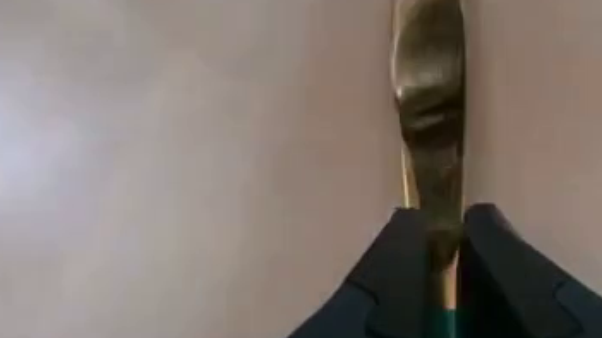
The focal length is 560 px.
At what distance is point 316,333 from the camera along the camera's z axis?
0.062 metres

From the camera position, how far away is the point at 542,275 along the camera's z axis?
71 mm

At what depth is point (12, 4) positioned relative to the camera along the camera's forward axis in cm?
13.8

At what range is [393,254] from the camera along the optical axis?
79 mm

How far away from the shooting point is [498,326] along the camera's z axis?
0.071 meters

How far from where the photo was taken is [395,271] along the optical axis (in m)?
0.075

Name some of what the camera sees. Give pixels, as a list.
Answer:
- knife (429,62)

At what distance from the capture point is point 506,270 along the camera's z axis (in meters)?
0.073
